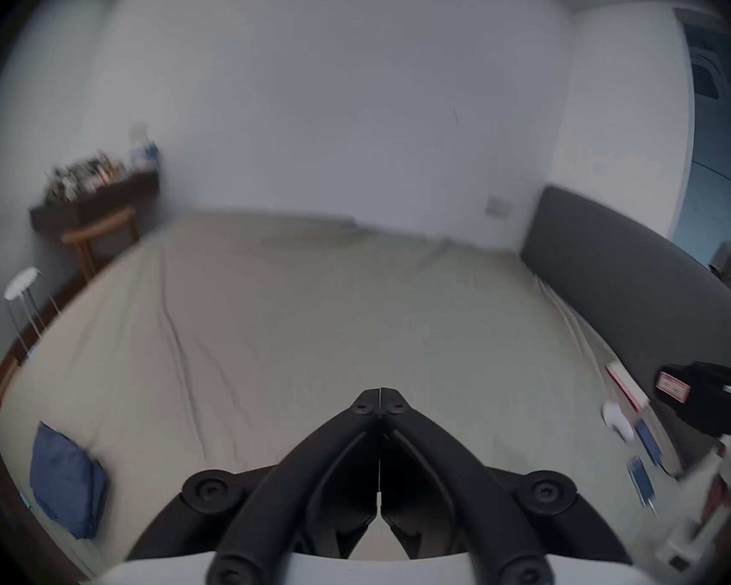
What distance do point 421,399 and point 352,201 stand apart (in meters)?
1.001

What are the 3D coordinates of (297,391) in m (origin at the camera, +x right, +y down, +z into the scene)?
(-0.150, 0.217, 0.494)

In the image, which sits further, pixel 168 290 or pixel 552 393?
pixel 168 290

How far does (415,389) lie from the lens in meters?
0.529

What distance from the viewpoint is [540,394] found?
50.2 centimetres

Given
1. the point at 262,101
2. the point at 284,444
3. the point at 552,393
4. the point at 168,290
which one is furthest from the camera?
the point at 262,101

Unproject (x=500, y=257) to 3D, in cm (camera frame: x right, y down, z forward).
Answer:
(80.0, -20.3, 127.8)

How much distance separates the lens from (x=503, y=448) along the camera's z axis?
379mm

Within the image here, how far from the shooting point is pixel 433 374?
574 millimetres

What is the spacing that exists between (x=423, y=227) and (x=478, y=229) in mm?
328

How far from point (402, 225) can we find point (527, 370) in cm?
92.8

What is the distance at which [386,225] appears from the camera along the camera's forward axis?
1.246 m

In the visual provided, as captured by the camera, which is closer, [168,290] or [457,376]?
[457,376]

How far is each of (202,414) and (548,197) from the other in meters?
1.809

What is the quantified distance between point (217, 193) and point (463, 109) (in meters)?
1.401

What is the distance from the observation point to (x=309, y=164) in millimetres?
1084

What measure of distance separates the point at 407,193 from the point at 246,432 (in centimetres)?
118.1

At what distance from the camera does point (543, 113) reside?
842mm

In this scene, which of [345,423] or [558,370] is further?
[558,370]

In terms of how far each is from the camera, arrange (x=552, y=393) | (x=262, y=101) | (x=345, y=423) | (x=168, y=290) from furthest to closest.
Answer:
(x=262, y=101), (x=168, y=290), (x=552, y=393), (x=345, y=423)

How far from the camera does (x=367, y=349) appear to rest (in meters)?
0.642

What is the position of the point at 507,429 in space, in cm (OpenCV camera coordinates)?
(31.1, 30.8, 42.0)

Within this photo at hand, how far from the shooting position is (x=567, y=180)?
0.996 meters
